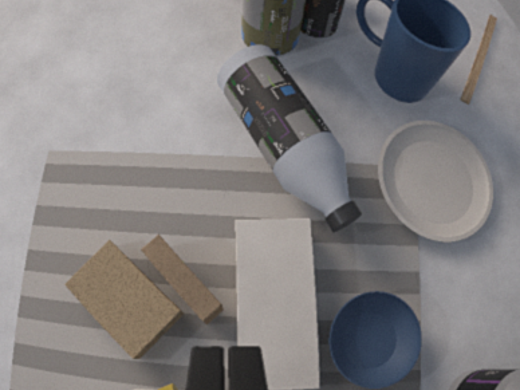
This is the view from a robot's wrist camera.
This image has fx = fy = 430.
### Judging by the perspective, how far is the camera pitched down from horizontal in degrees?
About 69°.

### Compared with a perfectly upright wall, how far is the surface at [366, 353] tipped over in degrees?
About 90°.

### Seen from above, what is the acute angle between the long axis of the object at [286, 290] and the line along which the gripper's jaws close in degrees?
About 90°.

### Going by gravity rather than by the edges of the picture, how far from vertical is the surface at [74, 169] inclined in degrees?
About 90°.

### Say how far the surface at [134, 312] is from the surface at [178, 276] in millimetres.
About 51 mm.

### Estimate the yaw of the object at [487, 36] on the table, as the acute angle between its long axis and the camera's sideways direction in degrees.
About 58°.

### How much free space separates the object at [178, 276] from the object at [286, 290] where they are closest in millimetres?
About 12 mm.

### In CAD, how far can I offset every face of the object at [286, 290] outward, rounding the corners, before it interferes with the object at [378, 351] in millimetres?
About 10 mm.

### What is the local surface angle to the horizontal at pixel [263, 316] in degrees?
About 0°.

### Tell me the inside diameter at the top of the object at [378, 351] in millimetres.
About 80 mm.

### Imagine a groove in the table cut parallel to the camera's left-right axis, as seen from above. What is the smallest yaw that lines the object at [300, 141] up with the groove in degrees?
About 61°.

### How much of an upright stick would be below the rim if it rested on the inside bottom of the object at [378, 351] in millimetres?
About 19 mm.

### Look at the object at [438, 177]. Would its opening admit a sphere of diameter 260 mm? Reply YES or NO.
NO.

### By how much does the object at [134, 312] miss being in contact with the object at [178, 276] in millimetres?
About 8 mm.

